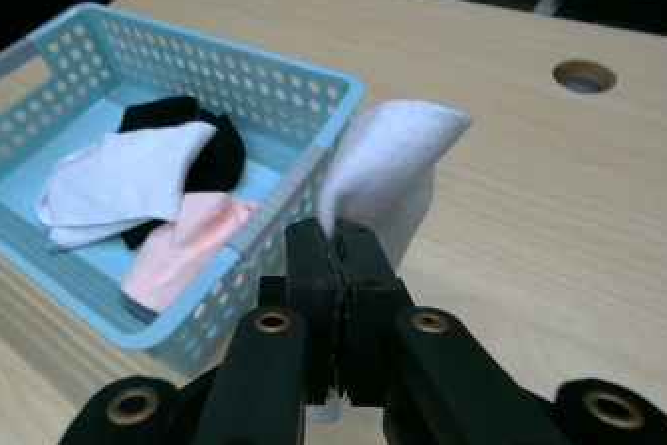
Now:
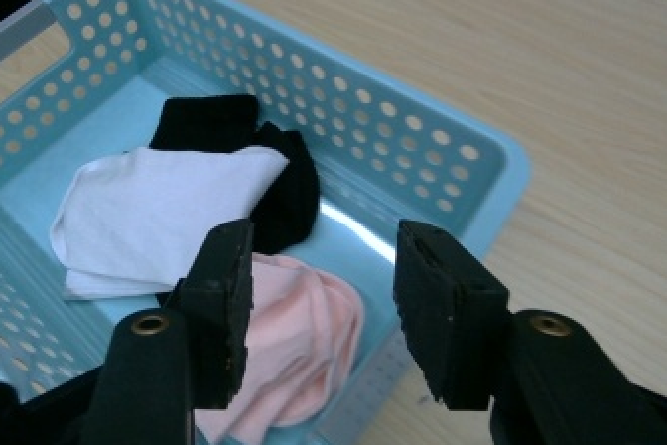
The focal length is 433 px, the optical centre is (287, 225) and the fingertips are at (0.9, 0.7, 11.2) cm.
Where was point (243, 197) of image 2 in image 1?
[183, 152]
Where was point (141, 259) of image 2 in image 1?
[109, 207]
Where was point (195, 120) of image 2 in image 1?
[148, 116]
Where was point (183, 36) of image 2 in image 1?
[136, 61]
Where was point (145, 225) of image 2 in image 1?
[111, 182]
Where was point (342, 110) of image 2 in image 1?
[251, 87]
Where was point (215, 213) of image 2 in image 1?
[163, 165]
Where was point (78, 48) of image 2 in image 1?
[56, 75]
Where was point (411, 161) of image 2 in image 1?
[303, 116]
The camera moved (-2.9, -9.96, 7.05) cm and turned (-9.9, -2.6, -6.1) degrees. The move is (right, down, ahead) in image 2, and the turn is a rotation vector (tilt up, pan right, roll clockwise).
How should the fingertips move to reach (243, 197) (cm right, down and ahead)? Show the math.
In image 1: (183, 152)
Lens distortion: small
Corrected for the turn = (183, 152) rotated by (9.9, 2.6, 6.1) degrees = (212, 63)
Shift in y = 63 − 197 = -134 px
Pixels from centre = 63 − 225 = -162 px
Depth = (focal length × move down − pixels from centre × move ahead) / shift = (433 × (-9.96) − (-162) × 7.05) / (-134) = (-4312.68 − (-1142.1)) / (-134) = -3170.58 / (-134) = 23.7 cm
Right of the camera = (x − centre x) × depth / focal length = (243 − 287) × 23.7 / 433 = -2.4 cm
Down from the camera = (y − centre y) × depth / focal length = (197 − 225) × 23.7 / 433 = -1.5 cm
Offset = (right, down, depth) − fingertips = (-2.4, -1.5, 23.7) − (0.9, 0.7, 11.2) = (-3.3, -2.2, 12.5) cm
If I closed now, would that point be between the fingertips? no
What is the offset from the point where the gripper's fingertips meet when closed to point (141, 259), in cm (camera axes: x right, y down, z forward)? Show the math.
In image 1: (109, 207)
Lens distortion: small
Corrected for the turn = (109, 207) rotated by (9.9, 2.6, 6.1) degrees = (134, 114)
Shift in y = 114 − 259 = -145 px
Pixels from centre = 114 − 225 = -111 px
Depth = (focal length × move down − pixels from centre × move ahead) / shift = (433 × (-9.96) − (-111) × 7.05) / (-145) = (-4312.68 − (-782.55)) / (-145) = -3530.13 / (-145) = 24.3 cm
Right of the camera = (x − centre x) × depth / focal length = (141 − 287) × 24.3 / 433 = -8.2 cm
Down from the camera = (y − centre y) × depth / focal length = (259 − 225) × 24.3 / 433 = 1.9 cm
Offset = (right, down, depth) − fingertips = (-8.2, 1.9, 24.3) − (0.9, 0.7, 11.2) = (-9.1, 1.2, 13.1) cm
If I closed now, would that point be between the fingertips? no
